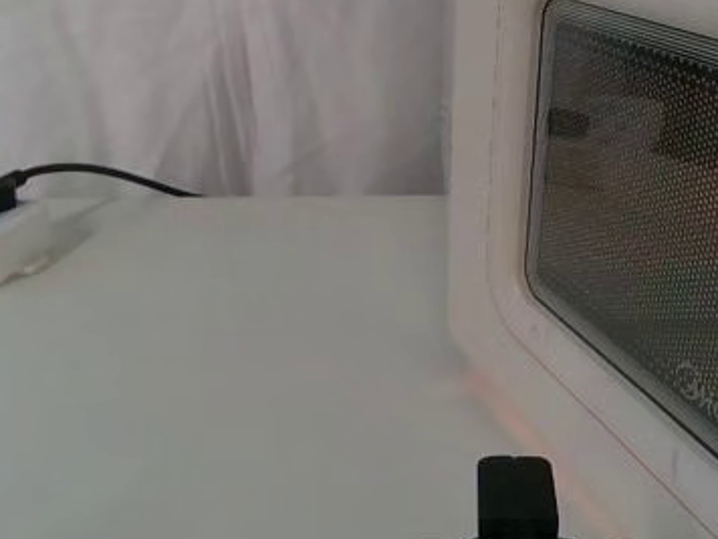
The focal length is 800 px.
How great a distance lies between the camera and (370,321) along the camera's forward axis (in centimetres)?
45.7

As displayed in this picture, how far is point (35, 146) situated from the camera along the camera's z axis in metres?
0.68

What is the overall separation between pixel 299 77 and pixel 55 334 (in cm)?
29.5

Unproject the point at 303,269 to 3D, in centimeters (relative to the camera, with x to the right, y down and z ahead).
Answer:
(-3.4, -0.1, 51.7)

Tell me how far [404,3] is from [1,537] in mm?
463

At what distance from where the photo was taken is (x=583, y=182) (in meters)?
0.28

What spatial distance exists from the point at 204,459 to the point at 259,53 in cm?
38.1

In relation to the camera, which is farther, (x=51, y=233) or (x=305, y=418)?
(x=51, y=233)

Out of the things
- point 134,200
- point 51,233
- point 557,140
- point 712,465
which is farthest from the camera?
point 134,200

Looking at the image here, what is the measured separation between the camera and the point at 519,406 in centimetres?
35.5

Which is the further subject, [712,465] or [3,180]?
[3,180]

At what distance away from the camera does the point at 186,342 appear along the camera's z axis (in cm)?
44.5

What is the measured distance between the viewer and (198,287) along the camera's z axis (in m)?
0.50

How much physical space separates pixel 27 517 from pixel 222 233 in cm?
26.4

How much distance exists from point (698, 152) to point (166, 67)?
0.51 m

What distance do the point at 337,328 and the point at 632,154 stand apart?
0.23m

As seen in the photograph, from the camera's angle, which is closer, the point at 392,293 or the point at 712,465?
the point at 712,465

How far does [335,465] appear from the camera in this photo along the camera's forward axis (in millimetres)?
352

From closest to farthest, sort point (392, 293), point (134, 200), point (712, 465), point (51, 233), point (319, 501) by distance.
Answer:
1. point (712, 465)
2. point (319, 501)
3. point (392, 293)
4. point (51, 233)
5. point (134, 200)

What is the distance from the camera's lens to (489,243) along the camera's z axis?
354 mm

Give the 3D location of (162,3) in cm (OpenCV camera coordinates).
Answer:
(-15.2, -20.8, 62.9)

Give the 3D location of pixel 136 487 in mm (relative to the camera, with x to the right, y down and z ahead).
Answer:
(-88, 87, 346)

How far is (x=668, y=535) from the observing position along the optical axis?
25.9 centimetres
